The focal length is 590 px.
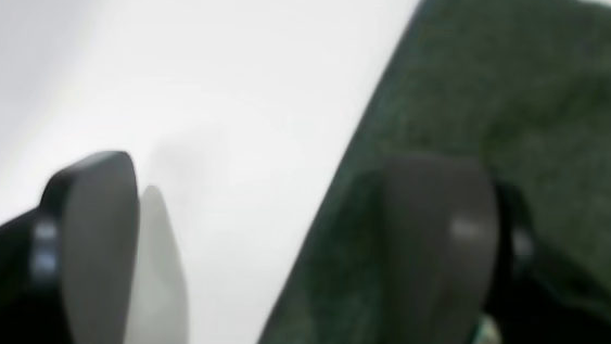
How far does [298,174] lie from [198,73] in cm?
3.1

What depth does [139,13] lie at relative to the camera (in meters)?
0.13

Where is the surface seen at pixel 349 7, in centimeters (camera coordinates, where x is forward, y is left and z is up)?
(13.5, -1.0, 3.6)

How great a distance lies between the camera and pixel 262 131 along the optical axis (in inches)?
4.85

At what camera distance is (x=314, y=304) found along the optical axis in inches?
4.12

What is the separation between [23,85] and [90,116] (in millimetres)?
16

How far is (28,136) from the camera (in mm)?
121

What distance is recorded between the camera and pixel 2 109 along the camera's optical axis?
123 millimetres

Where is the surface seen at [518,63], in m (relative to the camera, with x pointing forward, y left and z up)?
(0.119, -0.041, 0.021)

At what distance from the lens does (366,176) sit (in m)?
0.11

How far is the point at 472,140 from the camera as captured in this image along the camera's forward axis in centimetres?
11.4

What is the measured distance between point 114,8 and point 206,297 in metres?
0.07

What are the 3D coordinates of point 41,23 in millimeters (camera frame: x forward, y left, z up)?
(130, 57, 32)

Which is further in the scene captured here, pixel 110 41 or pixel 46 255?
pixel 110 41

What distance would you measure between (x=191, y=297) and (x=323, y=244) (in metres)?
0.03

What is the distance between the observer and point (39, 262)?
0.07 meters

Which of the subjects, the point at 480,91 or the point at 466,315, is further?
the point at 480,91

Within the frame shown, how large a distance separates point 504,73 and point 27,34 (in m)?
0.10

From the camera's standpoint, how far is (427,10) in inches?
4.94

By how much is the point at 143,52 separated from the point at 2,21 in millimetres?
32
